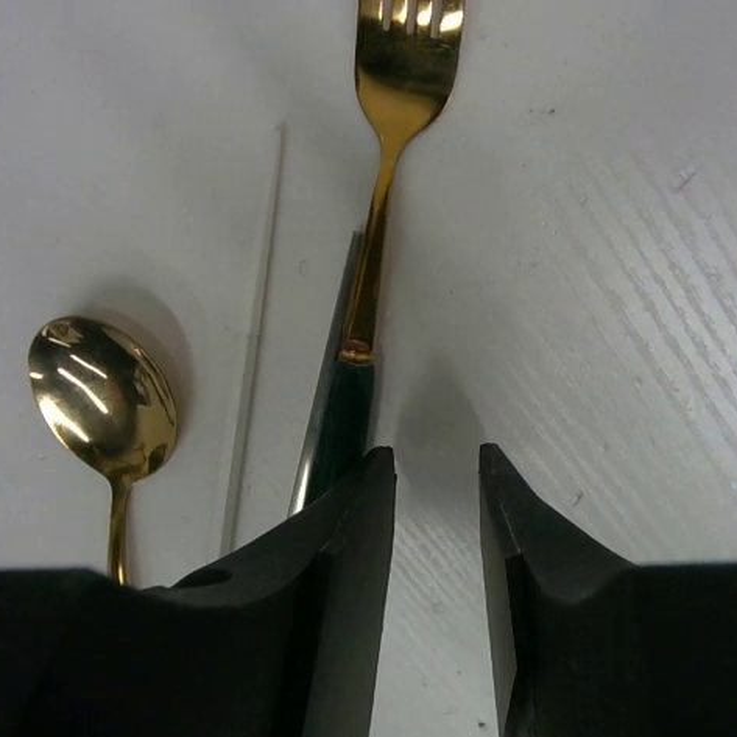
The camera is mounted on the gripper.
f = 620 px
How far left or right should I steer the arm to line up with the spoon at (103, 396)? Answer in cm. 8.3 centimeters to the left.
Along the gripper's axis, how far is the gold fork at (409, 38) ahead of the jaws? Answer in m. 0.065 meters.
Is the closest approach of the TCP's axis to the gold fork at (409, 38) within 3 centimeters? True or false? False.
